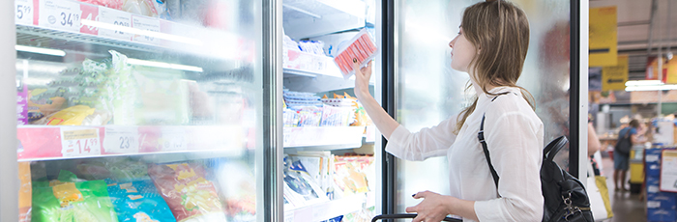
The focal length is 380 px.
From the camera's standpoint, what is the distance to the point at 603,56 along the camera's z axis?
19.2 feet

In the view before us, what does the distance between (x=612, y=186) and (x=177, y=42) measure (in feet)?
38.5

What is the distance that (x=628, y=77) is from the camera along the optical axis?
9.91m

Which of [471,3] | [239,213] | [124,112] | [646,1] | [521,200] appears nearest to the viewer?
[521,200]

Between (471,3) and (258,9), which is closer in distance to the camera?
(258,9)

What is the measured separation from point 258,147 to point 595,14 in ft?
20.9

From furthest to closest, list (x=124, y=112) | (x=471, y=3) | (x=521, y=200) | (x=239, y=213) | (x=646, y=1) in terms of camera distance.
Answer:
1. (x=646, y=1)
2. (x=471, y=3)
3. (x=239, y=213)
4. (x=124, y=112)
5. (x=521, y=200)

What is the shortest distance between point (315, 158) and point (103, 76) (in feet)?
3.46

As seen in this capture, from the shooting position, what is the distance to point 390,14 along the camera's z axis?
201 cm

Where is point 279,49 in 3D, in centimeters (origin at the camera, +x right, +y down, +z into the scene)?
(-22, -23, 142)

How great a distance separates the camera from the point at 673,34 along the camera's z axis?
831 cm

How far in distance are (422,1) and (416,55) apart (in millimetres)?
283

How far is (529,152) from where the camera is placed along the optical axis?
1.04 metres

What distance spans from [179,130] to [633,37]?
1150cm

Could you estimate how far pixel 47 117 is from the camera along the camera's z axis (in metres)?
1.05

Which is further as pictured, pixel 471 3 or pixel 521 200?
pixel 471 3

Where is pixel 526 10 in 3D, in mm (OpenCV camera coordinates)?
(835, -449, 1702)

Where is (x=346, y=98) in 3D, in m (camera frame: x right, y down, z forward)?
(0.04, -0.07, 2.09)

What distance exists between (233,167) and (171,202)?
25cm

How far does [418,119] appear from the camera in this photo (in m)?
2.01

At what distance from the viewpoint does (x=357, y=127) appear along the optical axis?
2023mm

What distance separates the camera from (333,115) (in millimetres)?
1940
